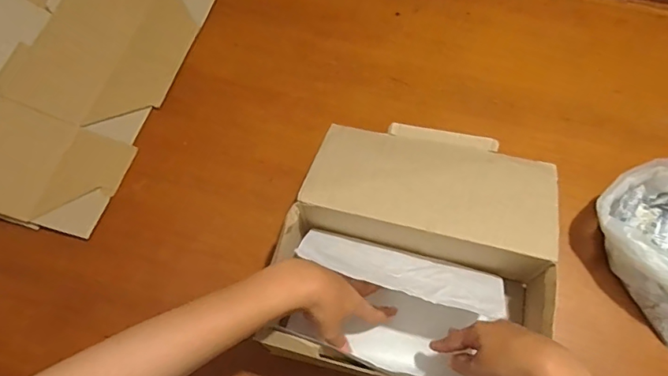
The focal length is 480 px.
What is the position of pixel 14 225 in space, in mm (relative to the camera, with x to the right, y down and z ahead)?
(-392, 47, 613)

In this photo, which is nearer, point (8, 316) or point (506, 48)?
point (8, 316)

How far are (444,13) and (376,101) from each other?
0.183 m

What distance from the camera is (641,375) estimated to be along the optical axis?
50.1cm

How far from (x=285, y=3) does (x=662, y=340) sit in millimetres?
666

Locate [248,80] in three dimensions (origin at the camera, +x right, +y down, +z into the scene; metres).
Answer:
(-0.119, -0.149, 0.688)

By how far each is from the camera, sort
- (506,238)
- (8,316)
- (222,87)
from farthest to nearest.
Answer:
1. (222,87)
2. (8,316)
3. (506,238)

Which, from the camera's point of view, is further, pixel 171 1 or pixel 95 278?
pixel 171 1

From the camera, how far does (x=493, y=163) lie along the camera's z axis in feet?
1.761

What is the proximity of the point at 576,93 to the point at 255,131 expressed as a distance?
445 millimetres

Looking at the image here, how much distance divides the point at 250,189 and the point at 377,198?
19.9cm

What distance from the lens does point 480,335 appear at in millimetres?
399

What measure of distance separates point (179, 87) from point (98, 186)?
0.172 meters

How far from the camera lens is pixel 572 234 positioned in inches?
22.57

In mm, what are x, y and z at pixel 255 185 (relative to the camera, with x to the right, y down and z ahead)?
(-102, -3, 632)

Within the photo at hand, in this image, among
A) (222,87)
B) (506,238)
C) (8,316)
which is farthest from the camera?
(222,87)

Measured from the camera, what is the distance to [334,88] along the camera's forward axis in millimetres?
689

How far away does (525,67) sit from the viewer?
0.679 meters

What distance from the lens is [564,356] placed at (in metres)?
0.345

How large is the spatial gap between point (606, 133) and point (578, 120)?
0.128 feet

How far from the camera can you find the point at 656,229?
0.533 meters

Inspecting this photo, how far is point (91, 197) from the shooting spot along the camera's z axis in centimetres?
61.6

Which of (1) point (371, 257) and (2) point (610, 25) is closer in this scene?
(1) point (371, 257)
